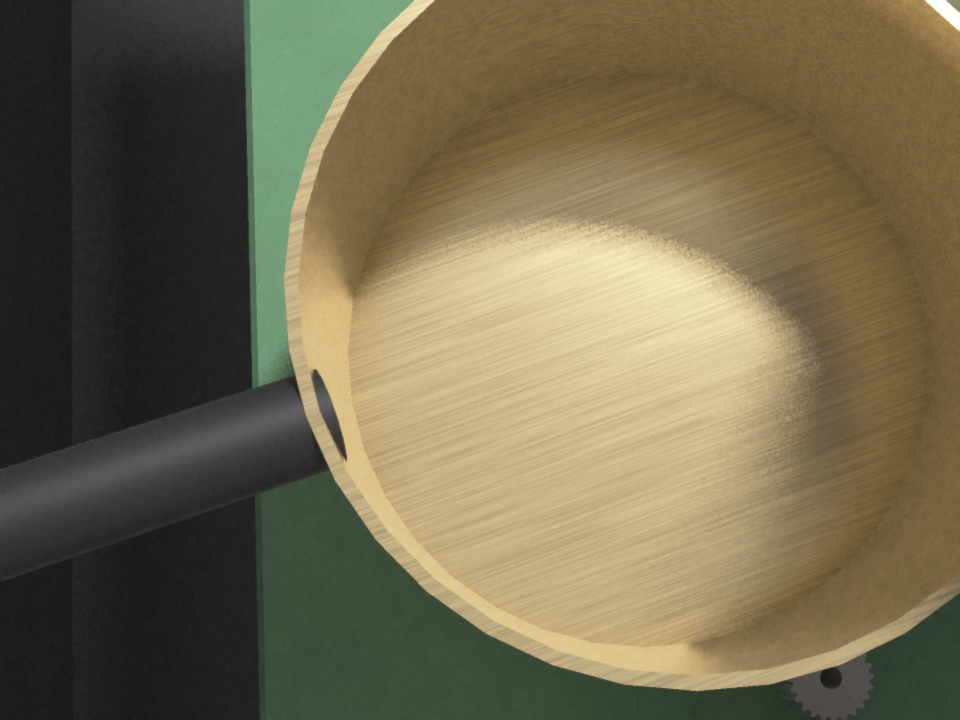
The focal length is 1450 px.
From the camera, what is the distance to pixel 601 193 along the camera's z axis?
15.86 inches

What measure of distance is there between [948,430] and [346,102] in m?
0.175

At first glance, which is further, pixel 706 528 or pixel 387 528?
pixel 706 528

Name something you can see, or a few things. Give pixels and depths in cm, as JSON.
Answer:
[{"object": "pot", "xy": [609, 335], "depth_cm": 39.6}]

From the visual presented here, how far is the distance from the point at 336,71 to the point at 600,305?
0.331 ft

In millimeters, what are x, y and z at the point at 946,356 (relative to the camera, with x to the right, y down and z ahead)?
(123, -1, 382)

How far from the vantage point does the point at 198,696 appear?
1015 mm

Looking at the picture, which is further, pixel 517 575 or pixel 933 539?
pixel 517 575

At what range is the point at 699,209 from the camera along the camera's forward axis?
0.402 metres

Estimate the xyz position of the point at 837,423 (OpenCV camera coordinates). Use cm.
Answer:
(9.7, 1.7, 39.3)

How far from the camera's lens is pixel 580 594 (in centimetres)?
38.5

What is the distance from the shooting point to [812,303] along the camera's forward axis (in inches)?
15.67

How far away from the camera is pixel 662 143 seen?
40.5 centimetres

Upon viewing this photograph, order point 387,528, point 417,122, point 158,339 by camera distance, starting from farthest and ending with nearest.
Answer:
point 158,339 > point 417,122 > point 387,528

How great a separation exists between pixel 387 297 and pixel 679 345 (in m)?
0.081

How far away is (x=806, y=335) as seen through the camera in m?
0.397

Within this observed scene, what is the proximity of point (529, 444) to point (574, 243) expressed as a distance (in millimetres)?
57

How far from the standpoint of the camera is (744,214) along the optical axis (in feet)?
1.319
